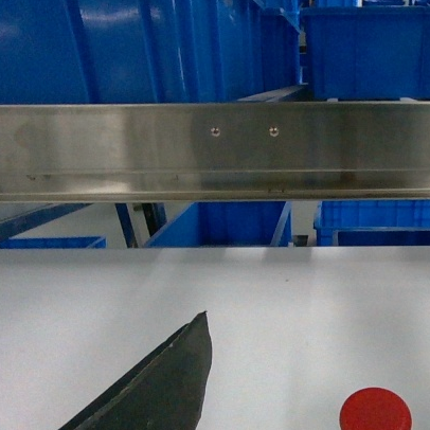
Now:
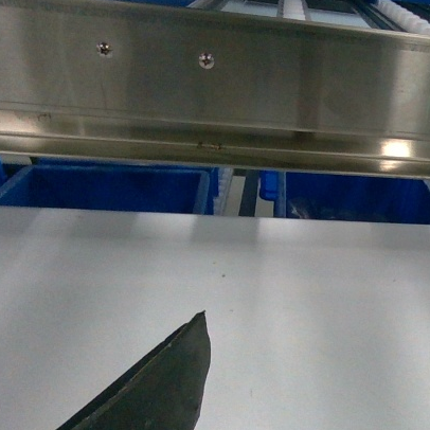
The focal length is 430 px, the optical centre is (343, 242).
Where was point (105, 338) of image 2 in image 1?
[208, 317]
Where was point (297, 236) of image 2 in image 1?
[340, 256]
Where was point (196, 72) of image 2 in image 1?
[267, 139]
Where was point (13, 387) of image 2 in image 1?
[152, 343]
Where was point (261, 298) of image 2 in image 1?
[314, 293]
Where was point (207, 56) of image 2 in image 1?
[274, 128]
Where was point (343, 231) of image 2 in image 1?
[376, 252]
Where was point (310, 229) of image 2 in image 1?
[351, 252]
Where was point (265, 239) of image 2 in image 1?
[316, 259]
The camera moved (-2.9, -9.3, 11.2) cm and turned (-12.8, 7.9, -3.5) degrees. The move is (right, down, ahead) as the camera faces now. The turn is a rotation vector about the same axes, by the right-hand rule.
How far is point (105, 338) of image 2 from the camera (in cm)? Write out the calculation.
In image 1: (208, 317)
Lens distortion: small
With the camera's turn undone = (208, 317) rotated by (12.8, -7.9, 3.5) degrees = (140, 211)
Parallax in y = 211 - 338 = -127 px
Pixels from centre = 211 - 242 = -31 px
Depth = (focal length * move down - pixels from centre * move ahead) / parallax = (430 * (-9.3) - (-31) * 11.2) / (-127) = (-3999 - (-347.2)) / (-127) = -3651.8 / (-127) = 28.8 cm
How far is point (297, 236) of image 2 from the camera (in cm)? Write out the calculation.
In image 1: (340, 256)
Lens distortion: small
With the camera's turn undone = (340, 256) rotated by (12.8, -7.9, 3.5) degrees = (282, 156)
Parallax in y = 156 - 236 = -80 px
Pixels from centre = 156 - 242 = -86 px
Depth = (focal length * move down - pixels from centre * move ahead) / parallax = (430 * (-9.3) - (-86) * 11.2) / (-80) = (-3999 - (-963.2)) / (-80) = -3035.8 / (-80) = 37.9 cm
